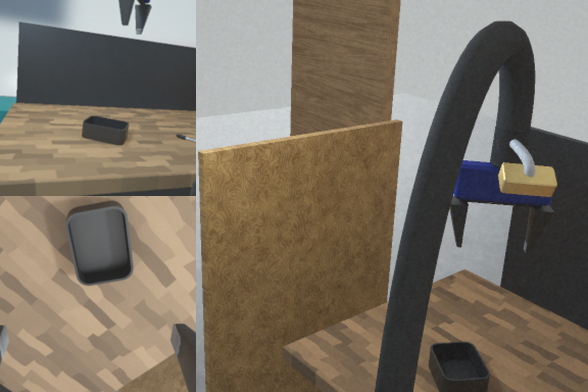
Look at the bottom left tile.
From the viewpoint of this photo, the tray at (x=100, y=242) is 415 mm away.
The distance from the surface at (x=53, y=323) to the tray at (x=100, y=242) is 163 mm.
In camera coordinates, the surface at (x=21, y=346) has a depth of 505 mm.
